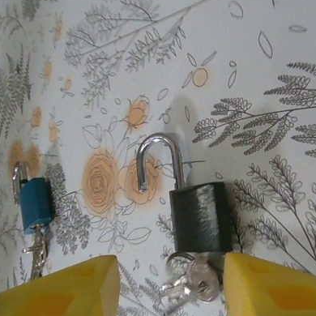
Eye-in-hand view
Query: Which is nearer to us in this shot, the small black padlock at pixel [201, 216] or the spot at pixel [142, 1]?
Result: The small black padlock at pixel [201, 216]
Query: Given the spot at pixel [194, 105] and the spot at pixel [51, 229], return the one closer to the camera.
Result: The spot at pixel [194, 105]
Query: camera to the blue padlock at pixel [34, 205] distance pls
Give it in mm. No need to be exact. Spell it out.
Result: Two hundred forty-six millimetres
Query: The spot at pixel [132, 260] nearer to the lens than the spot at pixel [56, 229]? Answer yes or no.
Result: Yes
